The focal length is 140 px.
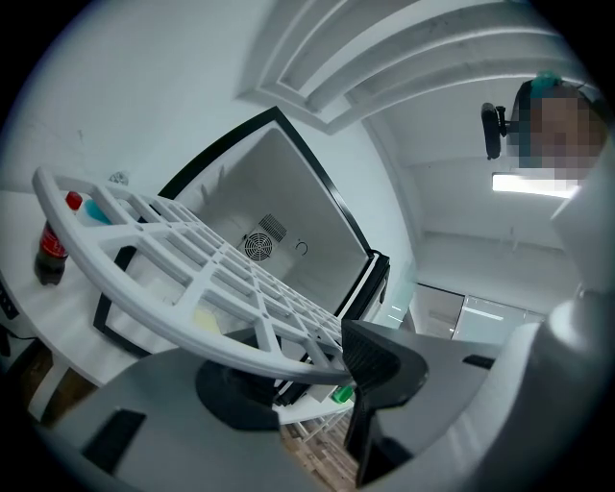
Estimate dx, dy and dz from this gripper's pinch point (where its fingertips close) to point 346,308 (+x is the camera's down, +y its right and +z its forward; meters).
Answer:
(0.102, 0.085, 0.231)

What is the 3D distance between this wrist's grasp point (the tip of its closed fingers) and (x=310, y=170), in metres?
0.230

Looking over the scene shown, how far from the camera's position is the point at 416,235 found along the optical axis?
205.6 centimetres

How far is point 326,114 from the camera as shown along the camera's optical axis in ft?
2.816

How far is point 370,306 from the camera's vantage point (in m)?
0.336

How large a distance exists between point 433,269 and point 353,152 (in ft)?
7.564

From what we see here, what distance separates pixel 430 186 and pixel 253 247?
2397 mm

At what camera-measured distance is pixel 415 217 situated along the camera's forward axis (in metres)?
1.969

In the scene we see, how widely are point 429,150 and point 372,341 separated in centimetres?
217.3

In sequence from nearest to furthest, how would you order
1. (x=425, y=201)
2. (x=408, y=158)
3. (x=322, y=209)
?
(x=322, y=209)
(x=408, y=158)
(x=425, y=201)

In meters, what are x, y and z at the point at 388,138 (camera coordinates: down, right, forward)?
(-1.310, 0.954, 1.375)

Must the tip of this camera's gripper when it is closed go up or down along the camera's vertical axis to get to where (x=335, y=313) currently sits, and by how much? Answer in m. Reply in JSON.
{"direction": "down", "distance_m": 0.109}

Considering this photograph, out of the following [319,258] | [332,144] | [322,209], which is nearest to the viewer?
[322,209]

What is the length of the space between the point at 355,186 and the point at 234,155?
1.072 m

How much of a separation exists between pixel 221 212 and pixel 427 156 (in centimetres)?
218.0

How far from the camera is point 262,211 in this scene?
0.402 m

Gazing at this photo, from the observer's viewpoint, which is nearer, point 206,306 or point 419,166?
point 206,306

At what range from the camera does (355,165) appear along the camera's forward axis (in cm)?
106.3

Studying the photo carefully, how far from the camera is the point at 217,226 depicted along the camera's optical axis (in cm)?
33.9

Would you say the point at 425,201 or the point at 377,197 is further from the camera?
the point at 425,201

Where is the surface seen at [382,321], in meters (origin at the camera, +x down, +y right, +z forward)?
(0.988, 0.976, 1.683)

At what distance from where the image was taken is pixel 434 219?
6.441ft

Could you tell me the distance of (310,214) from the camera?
0.362m

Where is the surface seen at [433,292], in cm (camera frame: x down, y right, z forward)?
(85.9, 235.1, 217.8)

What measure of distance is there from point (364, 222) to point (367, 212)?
0.097 m

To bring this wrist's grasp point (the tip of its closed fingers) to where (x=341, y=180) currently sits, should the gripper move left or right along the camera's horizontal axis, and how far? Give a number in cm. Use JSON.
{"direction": "right", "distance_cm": 22.6}
